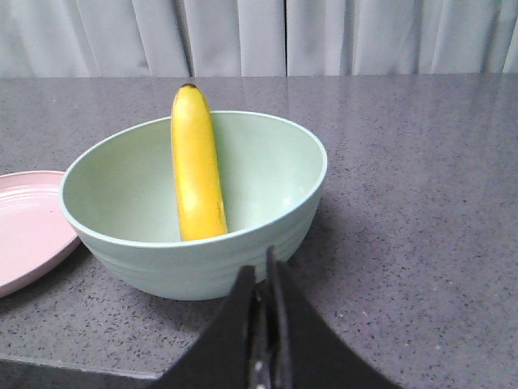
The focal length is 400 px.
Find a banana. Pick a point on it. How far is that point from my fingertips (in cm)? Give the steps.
Where the fingertips would meet: pixel (266, 294), depth ≈ 11.7 cm
Banana: pixel (202, 219), depth ≈ 32.1 cm
Forward = object depth − fingertip depth = 32.1 − 11.7 = 20.4 cm
Right of the fingertips ≈ -4.6 cm
Down from the fingertips ≈ -0.5 cm
Total distance = √(forward² + right² + down²) = √(20.4² + (-4.6)² + (-0.5)²) = 20.9 cm
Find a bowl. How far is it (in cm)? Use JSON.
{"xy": [117, 200], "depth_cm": 34.9}
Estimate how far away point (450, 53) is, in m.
0.72
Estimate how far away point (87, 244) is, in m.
0.25
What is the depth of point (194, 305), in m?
0.31
